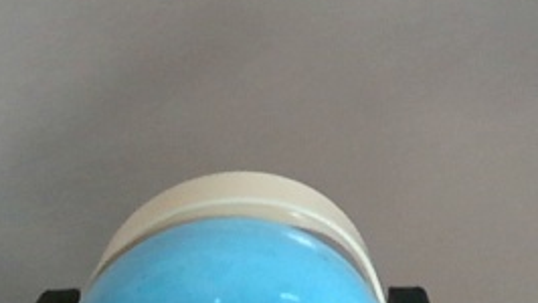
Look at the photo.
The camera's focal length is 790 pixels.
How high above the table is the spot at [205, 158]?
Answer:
0.0 cm
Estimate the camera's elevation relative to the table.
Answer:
28.4 cm
